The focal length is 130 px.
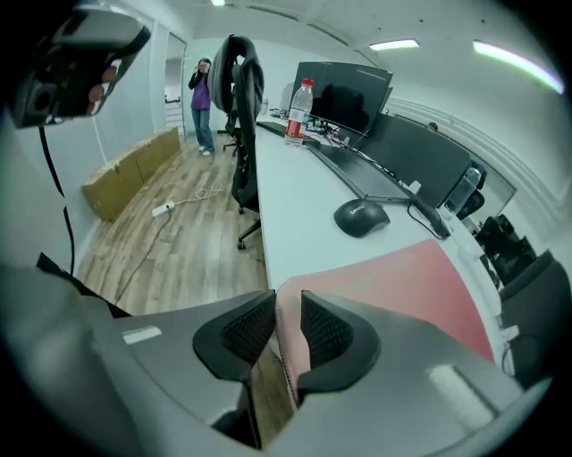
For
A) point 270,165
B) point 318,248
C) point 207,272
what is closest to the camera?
point 318,248

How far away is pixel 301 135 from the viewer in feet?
1.315

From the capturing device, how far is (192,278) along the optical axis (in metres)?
0.721

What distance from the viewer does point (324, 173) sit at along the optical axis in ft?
1.044

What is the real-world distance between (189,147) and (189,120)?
1.143 meters

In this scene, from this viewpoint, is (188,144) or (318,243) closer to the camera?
(318,243)

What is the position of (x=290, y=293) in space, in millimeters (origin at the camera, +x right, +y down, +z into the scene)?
(3, 61, 113)

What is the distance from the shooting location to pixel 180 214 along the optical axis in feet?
3.370

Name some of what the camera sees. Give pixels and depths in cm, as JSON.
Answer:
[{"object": "mat", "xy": [403, 286], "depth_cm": 13.6}]

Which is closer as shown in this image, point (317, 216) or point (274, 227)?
point (274, 227)

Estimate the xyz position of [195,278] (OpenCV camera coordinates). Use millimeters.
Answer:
(-588, 339, 730)

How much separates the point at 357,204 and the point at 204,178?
5.802 feet

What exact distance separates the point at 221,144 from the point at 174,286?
278.0 centimetres

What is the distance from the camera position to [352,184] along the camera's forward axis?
10.93 inches

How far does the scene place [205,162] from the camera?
68.97 inches

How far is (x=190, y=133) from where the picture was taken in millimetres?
2555

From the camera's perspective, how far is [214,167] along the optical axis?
5.491 ft

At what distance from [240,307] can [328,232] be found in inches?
5.57
